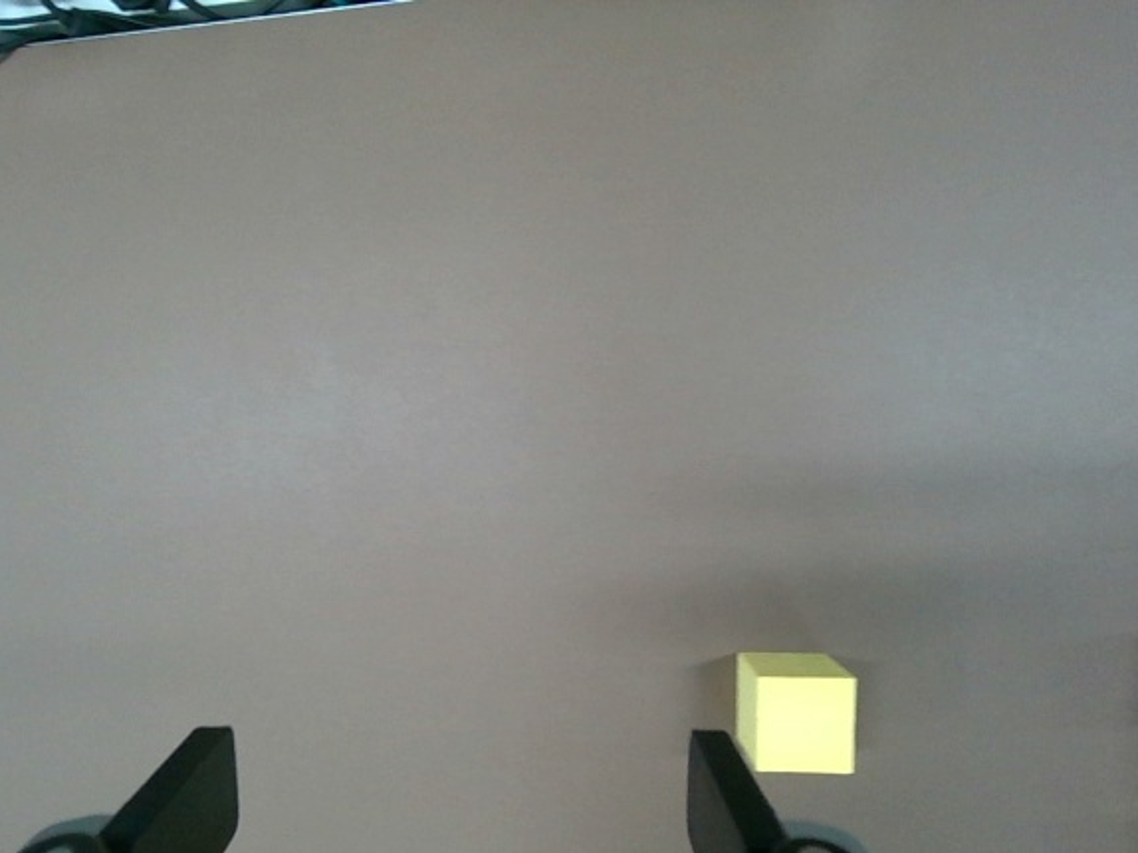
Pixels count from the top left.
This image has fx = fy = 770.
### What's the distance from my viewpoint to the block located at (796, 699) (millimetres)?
487 mm

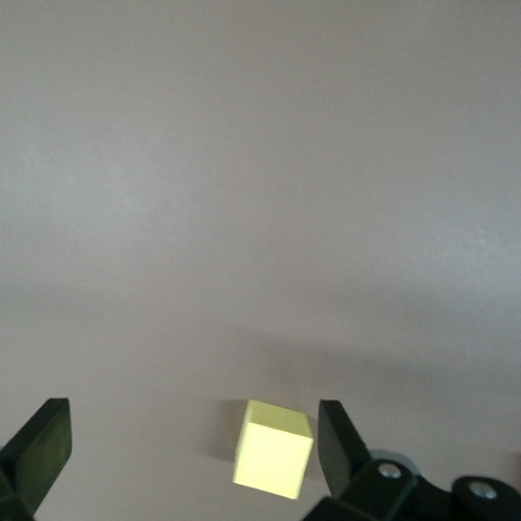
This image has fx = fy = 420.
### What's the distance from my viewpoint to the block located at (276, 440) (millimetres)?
393 mm

